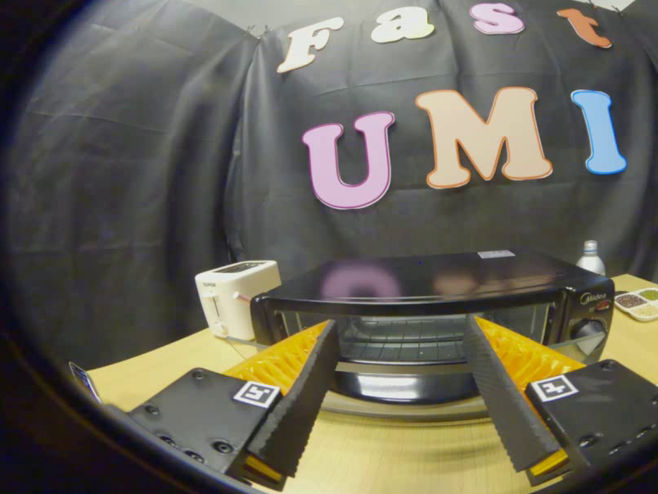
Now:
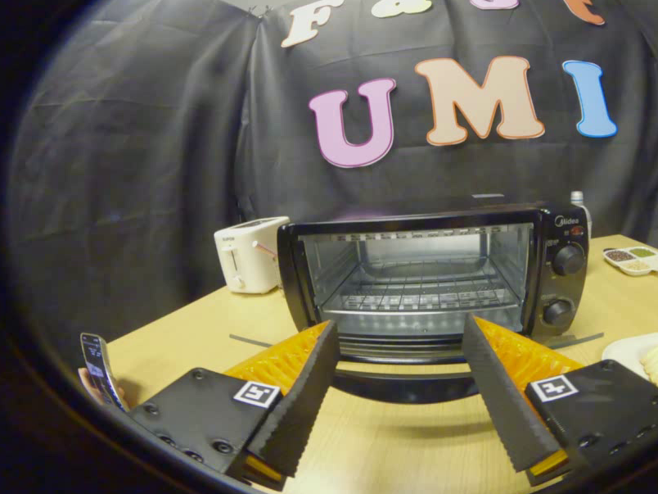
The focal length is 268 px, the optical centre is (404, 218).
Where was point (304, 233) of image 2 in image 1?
[282, 308]
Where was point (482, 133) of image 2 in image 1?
[486, 174]
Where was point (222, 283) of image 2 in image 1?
[205, 326]
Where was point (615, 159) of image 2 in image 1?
[624, 196]
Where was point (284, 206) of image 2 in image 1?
[274, 246]
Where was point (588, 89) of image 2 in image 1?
[597, 122]
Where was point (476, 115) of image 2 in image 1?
[480, 155]
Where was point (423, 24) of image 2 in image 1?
[425, 51]
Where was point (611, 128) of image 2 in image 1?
[621, 163]
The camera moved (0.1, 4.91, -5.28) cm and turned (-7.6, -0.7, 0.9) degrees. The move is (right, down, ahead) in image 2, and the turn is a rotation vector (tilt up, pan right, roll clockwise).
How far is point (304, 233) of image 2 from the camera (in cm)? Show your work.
In image 1: (282, 308)
Lens distortion: too large to triangulate
Depth ≈ 28.1 cm
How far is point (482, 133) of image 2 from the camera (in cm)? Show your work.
In image 1: (486, 174)
Lens distortion: too large to triangulate
Depth ≈ 70.1 cm
